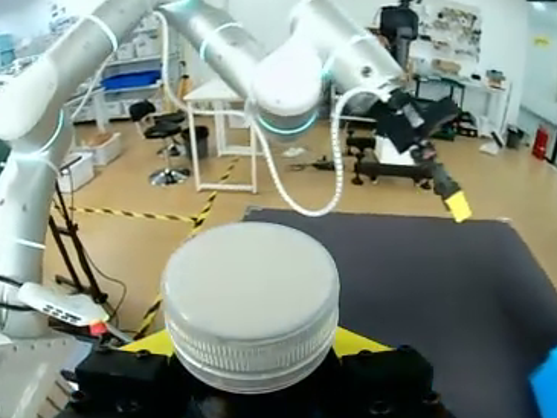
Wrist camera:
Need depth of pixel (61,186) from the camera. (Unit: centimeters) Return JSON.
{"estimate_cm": 231.1}
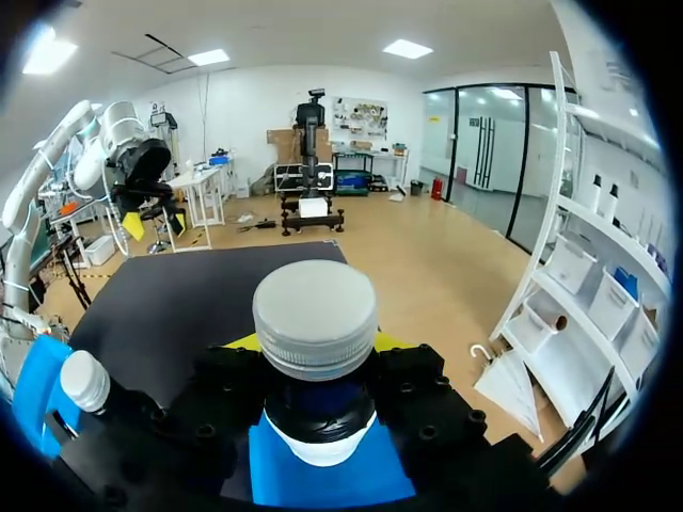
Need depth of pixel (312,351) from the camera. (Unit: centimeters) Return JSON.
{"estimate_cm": 6.3}
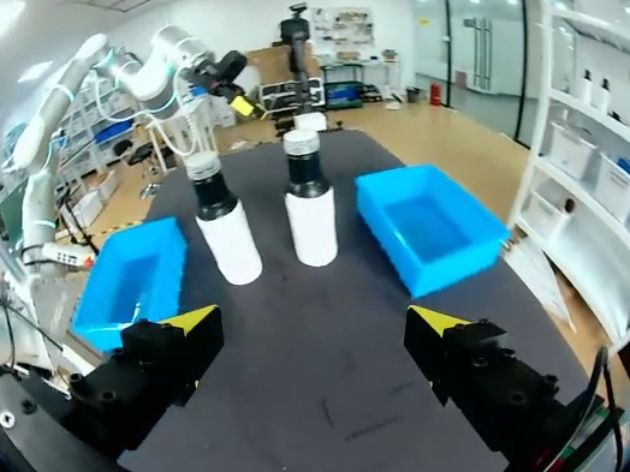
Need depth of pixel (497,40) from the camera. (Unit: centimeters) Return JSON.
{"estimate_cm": 195.7}
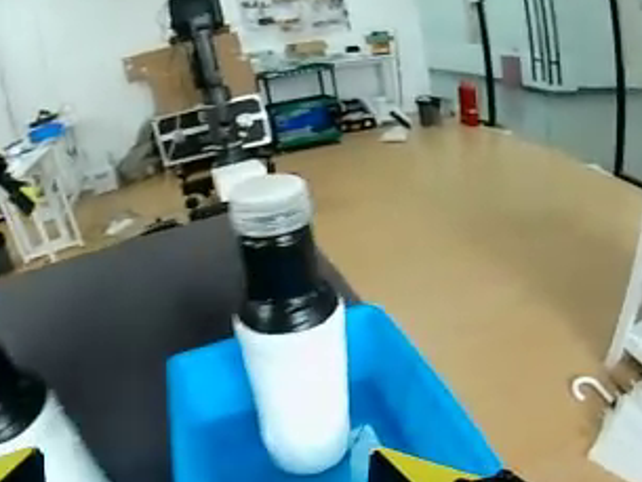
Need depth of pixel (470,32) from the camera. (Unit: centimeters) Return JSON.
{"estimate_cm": 391.4}
